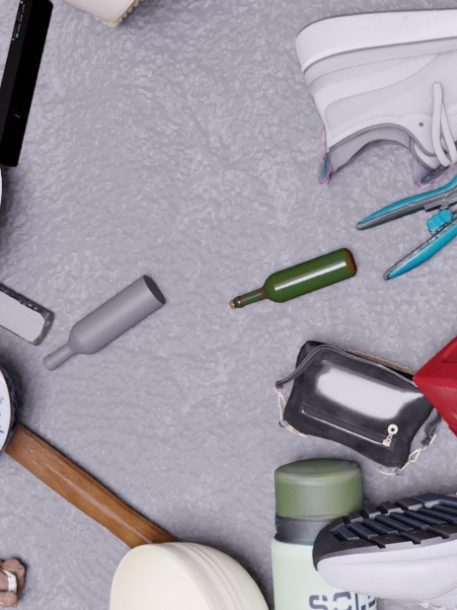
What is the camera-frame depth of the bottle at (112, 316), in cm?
74.8
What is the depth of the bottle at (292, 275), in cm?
72.1
